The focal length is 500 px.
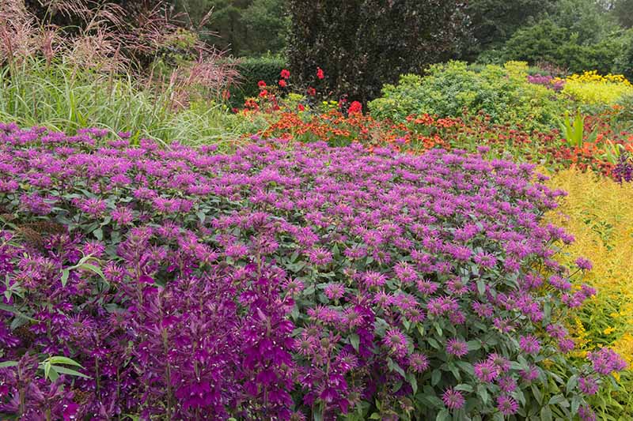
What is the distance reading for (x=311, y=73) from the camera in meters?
10.1

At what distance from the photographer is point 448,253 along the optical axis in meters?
2.04

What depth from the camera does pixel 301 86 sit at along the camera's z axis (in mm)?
9898

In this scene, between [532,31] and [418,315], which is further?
[532,31]

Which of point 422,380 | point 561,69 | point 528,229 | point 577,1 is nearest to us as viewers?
point 422,380

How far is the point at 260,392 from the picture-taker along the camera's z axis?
1.42 metres

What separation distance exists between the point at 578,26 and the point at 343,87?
59.2 ft

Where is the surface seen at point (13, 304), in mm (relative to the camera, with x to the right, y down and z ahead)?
(-1031, 320, 1714)

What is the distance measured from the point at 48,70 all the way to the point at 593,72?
57.3ft

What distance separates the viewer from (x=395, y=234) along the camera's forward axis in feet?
6.72

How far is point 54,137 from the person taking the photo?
2.72 meters

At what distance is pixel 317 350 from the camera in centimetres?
158

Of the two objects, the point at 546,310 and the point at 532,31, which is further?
the point at 532,31

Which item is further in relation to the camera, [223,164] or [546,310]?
[223,164]

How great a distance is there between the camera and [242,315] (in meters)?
1.79

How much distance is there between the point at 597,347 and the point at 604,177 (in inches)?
120

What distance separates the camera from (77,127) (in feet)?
12.8

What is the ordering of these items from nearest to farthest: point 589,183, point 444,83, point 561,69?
1. point 589,183
2. point 444,83
3. point 561,69

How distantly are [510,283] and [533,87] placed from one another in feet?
23.9

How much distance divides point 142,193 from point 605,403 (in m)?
2.16

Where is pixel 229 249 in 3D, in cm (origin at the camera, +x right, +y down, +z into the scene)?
(-31, 14, 183)

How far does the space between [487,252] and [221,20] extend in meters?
27.8

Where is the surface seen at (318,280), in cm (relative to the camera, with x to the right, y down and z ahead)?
(1, 28, 202)
